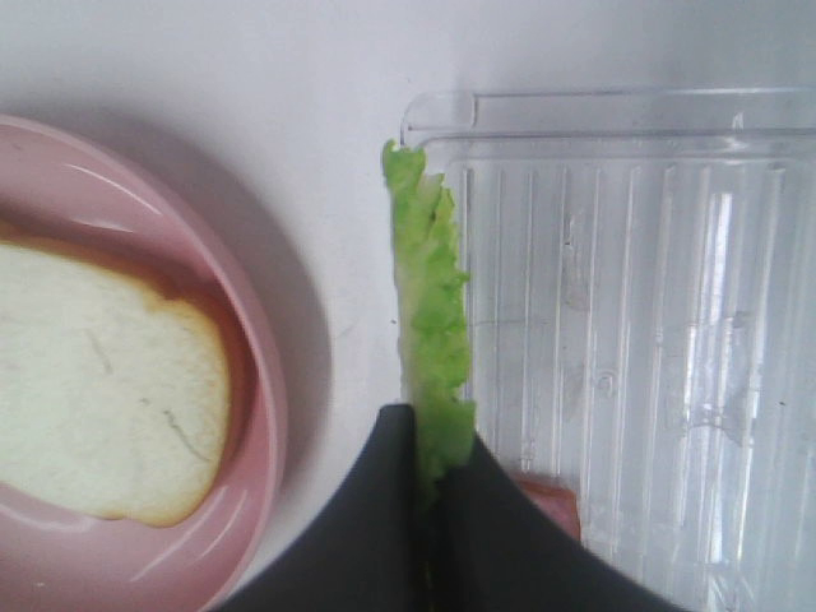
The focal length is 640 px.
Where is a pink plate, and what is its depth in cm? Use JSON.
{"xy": [66, 560], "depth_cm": 27.8}
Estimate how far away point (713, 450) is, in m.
0.24
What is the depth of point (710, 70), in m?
0.21
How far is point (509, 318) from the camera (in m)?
0.24
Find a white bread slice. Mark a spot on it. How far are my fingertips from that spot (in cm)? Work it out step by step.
Where the fingertips would meet: pixel (408, 448), depth ≈ 12.0 cm
White bread slice: pixel (117, 383), depth ≈ 23.2 cm
Forward = object depth − fingertip depth = 23.2 − 12.0 = 11.2 cm
Right of the fingertips ≈ -10.5 cm
Down from the fingertips ≈ 0.5 cm
Distance = √(forward² + right² + down²) = √(11.2² + (-10.5)² + 0.5²) = 15.4 cm
